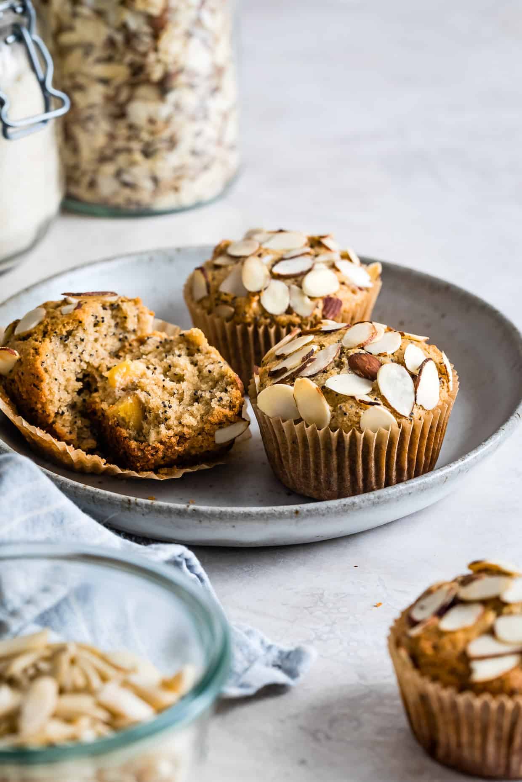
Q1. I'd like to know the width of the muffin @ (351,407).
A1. Approximately 2.8 inches

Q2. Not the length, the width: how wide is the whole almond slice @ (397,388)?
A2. Approximately 0.5 inches

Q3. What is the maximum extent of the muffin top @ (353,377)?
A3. Approximately 2.8 inches

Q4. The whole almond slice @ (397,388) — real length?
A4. Approximately 0.8 inches

